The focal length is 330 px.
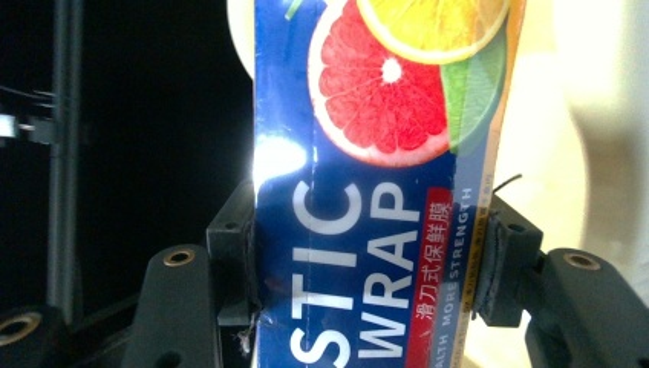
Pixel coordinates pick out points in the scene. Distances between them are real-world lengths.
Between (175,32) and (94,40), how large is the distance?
16.2 cm

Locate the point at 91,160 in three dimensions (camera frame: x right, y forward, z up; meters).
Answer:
(-0.509, 0.722, 0.051)

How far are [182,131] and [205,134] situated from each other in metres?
0.055

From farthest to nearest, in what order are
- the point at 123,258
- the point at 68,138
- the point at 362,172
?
the point at 123,258 → the point at 68,138 → the point at 362,172

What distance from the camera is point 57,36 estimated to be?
25.63 inches

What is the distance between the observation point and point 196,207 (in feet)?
2.863

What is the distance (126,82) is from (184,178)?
0.828 ft

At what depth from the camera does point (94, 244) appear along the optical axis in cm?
76.1

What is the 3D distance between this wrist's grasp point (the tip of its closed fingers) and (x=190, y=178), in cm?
81.3

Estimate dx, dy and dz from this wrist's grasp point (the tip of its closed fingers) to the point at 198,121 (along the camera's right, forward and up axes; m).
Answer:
(-0.321, 0.713, 0.160)

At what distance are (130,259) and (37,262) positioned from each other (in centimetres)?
17.7

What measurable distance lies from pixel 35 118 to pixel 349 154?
850mm

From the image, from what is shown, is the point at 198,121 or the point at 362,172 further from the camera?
the point at 198,121

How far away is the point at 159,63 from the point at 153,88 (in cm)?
5.7

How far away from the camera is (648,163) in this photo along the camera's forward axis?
0.117 m

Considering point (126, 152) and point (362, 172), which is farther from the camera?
point (126, 152)

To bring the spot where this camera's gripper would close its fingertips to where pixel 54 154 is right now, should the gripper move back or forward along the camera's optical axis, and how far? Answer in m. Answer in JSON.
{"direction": "forward", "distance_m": 0.570}

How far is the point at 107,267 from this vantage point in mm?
792

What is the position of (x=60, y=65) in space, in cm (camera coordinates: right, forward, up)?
(-52.3, 65.5, 23.5)

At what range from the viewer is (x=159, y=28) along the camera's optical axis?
741 mm

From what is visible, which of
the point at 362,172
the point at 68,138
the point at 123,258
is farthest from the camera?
the point at 123,258

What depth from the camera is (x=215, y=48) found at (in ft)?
2.670

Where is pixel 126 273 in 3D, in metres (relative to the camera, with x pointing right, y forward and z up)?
(-0.490, 0.820, -0.223)

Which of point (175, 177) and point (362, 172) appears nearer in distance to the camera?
point (362, 172)

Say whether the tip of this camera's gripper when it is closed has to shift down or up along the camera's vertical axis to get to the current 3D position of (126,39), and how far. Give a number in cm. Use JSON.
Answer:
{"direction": "up", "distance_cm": 31.7}

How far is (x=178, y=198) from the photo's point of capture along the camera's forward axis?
0.842 meters

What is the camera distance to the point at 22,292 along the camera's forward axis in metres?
0.714
